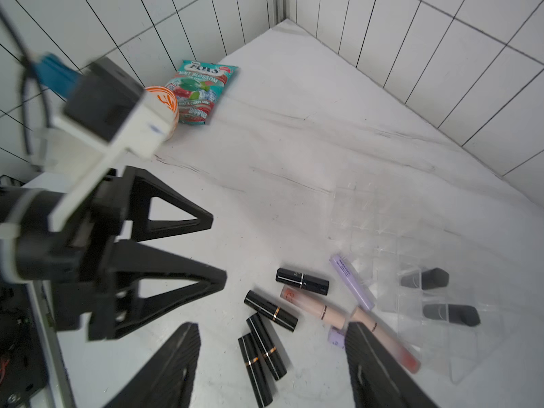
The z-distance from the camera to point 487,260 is 33.0 cm.
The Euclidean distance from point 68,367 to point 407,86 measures 72.2 cm.
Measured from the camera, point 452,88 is 38.3 cm away.
